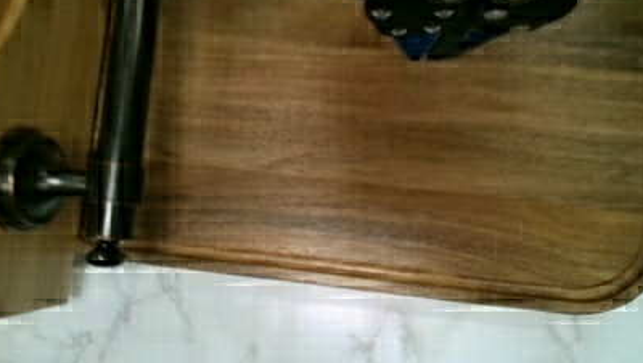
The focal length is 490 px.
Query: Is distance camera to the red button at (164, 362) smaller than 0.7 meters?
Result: no red button in this image
Query: Find the depth of the tray at (399, 166). A rough figure will do.
Result: 0.30 meters
